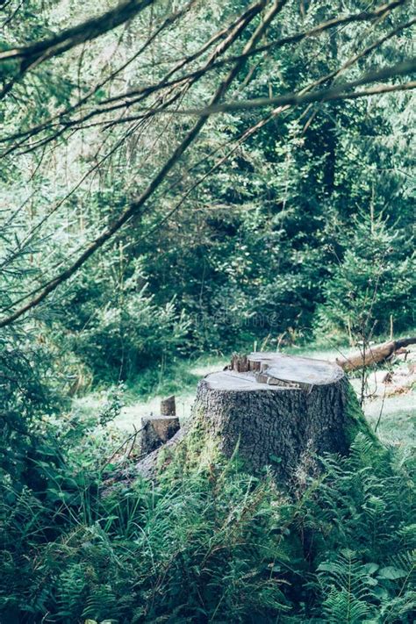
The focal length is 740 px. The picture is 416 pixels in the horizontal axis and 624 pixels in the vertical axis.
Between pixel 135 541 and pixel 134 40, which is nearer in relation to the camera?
pixel 135 541

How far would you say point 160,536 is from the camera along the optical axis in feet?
11.5

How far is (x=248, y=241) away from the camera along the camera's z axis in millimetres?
14352

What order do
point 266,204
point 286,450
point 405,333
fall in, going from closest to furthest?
point 286,450 → point 405,333 → point 266,204

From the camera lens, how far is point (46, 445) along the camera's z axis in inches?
159

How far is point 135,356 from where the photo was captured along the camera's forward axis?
10.5 meters

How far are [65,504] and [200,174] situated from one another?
32.6 feet

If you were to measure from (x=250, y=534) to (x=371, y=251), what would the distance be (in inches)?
360

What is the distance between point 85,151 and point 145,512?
7.90 m

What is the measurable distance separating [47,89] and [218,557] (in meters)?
2.12

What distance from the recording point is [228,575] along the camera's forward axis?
3.28 m

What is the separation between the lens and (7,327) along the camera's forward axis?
420 cm

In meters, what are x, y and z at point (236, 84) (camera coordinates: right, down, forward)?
(0.57, -4.52, 14.78)

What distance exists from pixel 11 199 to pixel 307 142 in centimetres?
855

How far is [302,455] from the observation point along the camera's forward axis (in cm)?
399

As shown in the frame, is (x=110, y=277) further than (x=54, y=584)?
Yes

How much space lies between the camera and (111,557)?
3.33 m

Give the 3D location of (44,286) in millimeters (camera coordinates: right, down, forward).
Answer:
(-466, -73, 2119)

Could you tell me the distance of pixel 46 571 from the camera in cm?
325

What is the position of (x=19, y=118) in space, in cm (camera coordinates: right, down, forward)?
(-89, -92, 353)

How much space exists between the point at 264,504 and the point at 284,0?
7.79 ft

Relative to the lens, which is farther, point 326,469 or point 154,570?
point 326,469

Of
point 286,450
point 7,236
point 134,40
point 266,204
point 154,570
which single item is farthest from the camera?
point 266,204
